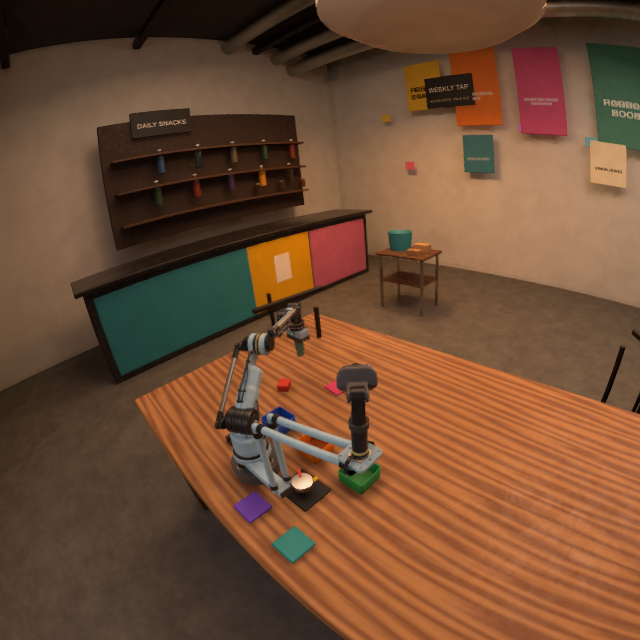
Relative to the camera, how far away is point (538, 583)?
483 mm

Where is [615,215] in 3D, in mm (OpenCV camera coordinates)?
(4099, -1449, 3090)

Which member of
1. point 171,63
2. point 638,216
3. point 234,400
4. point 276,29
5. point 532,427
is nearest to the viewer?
point 532,427

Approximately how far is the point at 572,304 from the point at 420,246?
235.6 centimetres

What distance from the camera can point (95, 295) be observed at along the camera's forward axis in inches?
102.25

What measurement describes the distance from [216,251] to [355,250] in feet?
7.86

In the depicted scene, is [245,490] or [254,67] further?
[254,67]

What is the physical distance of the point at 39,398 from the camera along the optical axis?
2705 millimetres

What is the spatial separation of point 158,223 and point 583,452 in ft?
14.90

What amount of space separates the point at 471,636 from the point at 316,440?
79.5cm

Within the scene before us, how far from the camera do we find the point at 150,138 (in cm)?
335.1

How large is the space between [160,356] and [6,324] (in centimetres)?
233.6

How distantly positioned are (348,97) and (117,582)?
737.0 centimetres

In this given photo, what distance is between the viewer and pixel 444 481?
33.64 inches

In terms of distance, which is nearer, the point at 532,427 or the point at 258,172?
the point at 532,427

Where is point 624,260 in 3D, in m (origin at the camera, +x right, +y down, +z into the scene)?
(4.318, -0.844, 3.191)

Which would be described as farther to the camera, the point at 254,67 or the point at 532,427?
the point at 254,67

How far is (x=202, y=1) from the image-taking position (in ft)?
8.27

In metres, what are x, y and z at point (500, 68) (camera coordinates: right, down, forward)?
(2.690, -3.748, 3.362)

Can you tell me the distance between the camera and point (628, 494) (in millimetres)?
589

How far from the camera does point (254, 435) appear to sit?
2.284 ft

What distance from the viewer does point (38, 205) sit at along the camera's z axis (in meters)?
2.85

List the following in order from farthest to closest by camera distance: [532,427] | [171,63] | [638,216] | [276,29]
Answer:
1. [276,29]
2. [171,63]
3. [638,216]
4. [532,427]
